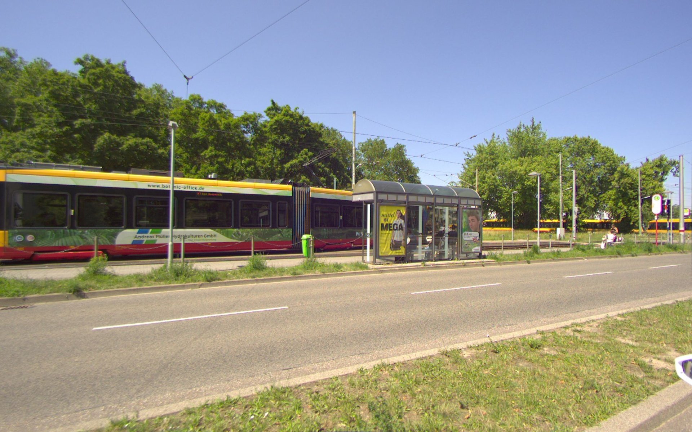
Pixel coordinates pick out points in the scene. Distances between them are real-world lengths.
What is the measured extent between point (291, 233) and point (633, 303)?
536 inches

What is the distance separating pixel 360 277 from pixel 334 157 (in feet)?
132

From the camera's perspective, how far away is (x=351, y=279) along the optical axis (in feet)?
33.4

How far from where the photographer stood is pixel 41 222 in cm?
1247

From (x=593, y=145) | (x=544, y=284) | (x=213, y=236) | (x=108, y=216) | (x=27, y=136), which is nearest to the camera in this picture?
(x=544, y=284)

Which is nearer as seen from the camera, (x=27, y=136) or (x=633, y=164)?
(x=27, y=136)

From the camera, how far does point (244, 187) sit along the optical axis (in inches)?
645

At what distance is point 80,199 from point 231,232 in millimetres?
6242

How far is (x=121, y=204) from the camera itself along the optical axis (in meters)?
13.7

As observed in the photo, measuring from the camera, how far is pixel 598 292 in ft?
26.6

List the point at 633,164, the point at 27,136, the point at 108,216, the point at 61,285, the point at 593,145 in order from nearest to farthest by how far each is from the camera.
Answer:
the point at 61,285 < the point at 108,216 < the point at 27,136 < the point at 633,164 < the point at 593,145

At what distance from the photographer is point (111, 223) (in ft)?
44.4

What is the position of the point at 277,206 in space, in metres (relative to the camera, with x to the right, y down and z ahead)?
(-3.49, -0.55, 17.44)

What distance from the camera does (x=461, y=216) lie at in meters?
14.8

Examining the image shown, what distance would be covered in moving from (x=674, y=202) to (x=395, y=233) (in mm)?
30299

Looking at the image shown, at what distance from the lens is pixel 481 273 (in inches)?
452

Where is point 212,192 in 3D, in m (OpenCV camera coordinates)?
(-5.96, -1.09, 15.54)

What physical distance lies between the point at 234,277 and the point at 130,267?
344 centimetres

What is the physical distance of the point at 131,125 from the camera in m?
33.3

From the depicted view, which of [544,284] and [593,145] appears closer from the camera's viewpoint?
[544,284]

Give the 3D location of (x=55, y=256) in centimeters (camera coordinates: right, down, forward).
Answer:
(-1048, 129, 1267)

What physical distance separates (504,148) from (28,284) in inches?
3099
